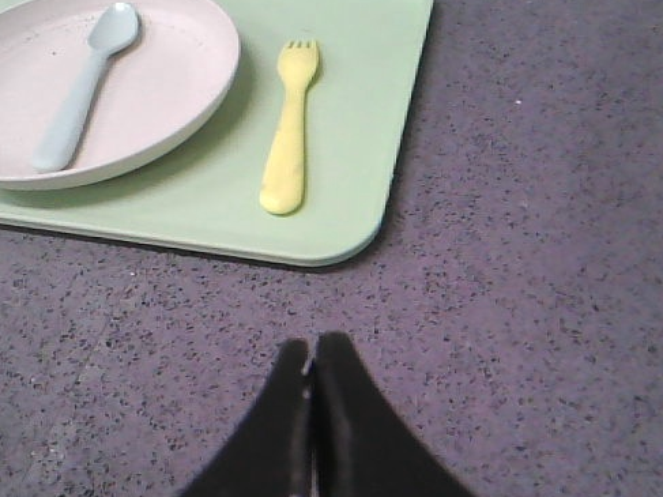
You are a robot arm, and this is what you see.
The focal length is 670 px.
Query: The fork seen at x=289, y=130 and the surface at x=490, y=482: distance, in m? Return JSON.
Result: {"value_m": 0.214}
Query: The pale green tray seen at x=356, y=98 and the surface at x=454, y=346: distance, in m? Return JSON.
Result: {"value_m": 0.175}
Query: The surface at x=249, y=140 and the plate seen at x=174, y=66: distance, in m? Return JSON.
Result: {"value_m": 0.091}
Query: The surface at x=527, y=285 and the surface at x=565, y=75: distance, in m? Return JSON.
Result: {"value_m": 0.162}
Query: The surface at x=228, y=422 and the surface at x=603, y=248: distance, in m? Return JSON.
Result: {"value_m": 0.189}
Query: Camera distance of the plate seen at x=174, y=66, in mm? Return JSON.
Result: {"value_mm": 428}
